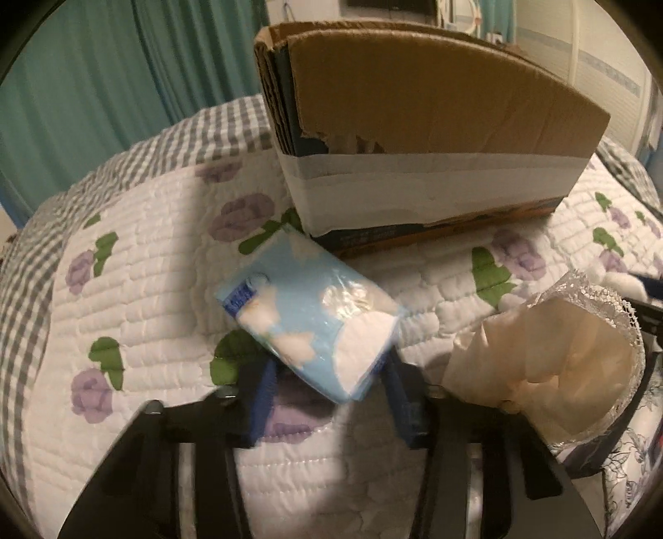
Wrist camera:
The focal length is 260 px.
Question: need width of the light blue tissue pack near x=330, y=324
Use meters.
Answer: Approximately 0.049 m.

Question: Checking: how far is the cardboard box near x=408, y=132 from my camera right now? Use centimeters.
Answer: Roughly 7.2 cm from the viewpoint.

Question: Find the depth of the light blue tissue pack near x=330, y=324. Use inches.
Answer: 3.9 in or so.

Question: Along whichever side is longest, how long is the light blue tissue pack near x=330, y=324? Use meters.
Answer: 0.070 m end to end.

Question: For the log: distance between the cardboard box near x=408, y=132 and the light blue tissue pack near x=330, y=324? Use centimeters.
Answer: Looks like 7.7 cm.

